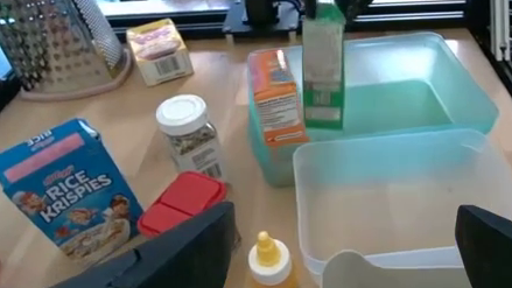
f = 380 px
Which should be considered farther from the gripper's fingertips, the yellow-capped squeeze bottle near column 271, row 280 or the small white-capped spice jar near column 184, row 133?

the small white-capped spice jar

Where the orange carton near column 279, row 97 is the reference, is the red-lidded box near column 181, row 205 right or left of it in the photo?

left

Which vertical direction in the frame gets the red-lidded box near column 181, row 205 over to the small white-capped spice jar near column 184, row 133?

up

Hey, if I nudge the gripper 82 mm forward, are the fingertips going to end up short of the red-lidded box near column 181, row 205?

yes

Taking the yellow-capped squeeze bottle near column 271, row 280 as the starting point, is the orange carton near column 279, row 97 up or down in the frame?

up

